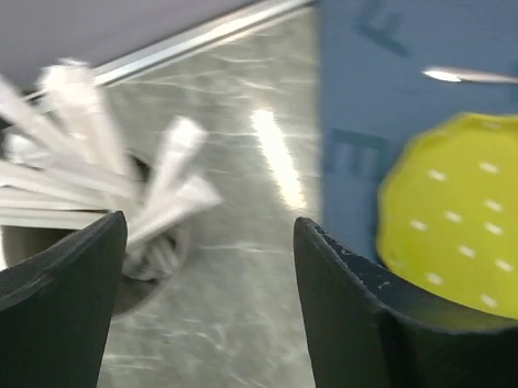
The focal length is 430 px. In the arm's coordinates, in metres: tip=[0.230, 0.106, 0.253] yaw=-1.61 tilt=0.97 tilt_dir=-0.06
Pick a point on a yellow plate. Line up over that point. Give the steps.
Yellow plate: at (481, 194)
Where the gripper would land: (212, 217)
Offset right in the picture ≈ 0.240 m
Offset up in the picture ≈ 0.024 m
Picture right, in the arm's axes = (cos(yaw), sin(yaw)) = (cos(-1.61), sin(-1.61)) = (-0.039, -0.999)
Picture up, in the arm's axes = (-sin(yaw), cos(yaw)) = (0.999, -0.039)
Move = offset right × picture right + offset up × picture up = 0.240 × (-0.039, -0.999) + 0.024 × (0.999, -0.039) = (0.015, -0.241) m
Target = tip + move = (0.230, 0.106) + (0.015, -0.241) = (0.245, -0.135) m
Length of the move = √(0.015² + (-0.241)²) = 0.241 m
Lined up before the move (within 0.02 m)? 0.241 ≥ 0.02, so no
